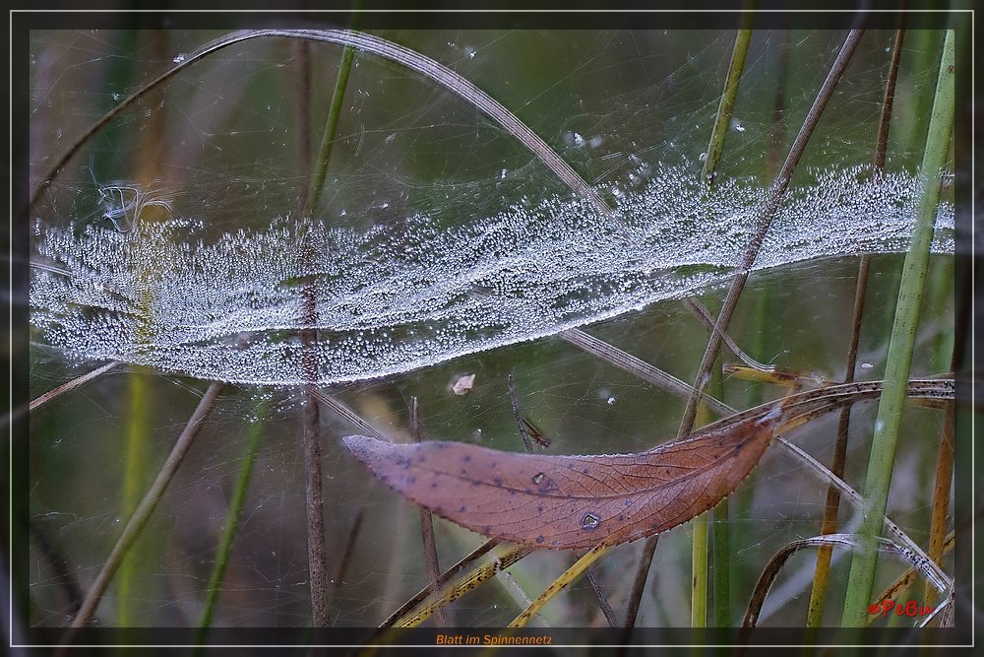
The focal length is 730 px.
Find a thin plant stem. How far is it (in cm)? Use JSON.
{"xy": [850, 360], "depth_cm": 10.5}
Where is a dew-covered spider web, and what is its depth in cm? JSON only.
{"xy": [437, 292], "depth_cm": 10.2}
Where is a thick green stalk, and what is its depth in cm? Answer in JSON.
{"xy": [902, 341], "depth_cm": 9.5}
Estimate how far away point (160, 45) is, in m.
0.10
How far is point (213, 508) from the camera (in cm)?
10.6
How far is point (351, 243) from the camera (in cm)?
10.3
